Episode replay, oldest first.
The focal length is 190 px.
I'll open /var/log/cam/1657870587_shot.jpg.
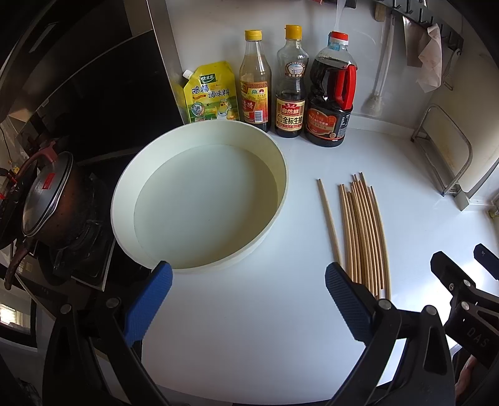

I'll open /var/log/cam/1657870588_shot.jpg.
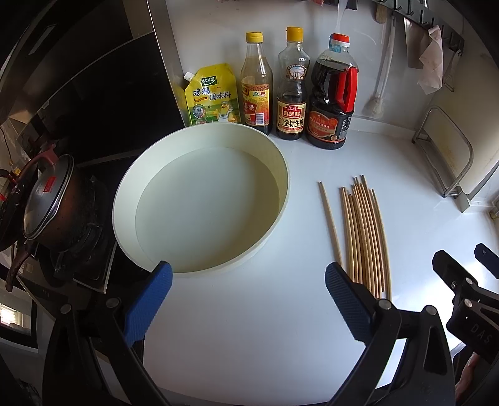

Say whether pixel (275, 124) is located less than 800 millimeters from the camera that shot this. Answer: Yes
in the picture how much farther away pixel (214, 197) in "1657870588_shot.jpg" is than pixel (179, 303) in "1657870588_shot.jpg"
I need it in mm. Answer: 70 millimeters
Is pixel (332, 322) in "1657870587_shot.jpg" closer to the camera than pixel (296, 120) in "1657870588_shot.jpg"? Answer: Yes
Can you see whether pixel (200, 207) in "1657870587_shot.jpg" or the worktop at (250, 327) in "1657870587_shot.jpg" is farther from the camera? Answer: Pixel (200, 207) in "1657870587_shot.jpg"
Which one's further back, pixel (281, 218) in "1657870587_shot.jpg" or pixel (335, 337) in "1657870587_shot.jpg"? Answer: Pixel (281, 218) in "1657870587_shot.jpg"
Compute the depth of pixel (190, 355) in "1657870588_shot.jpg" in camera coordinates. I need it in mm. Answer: 206 millimeters
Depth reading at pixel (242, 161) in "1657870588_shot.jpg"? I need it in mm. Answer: 359 millimeters
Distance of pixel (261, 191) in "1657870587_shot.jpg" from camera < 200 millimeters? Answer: No
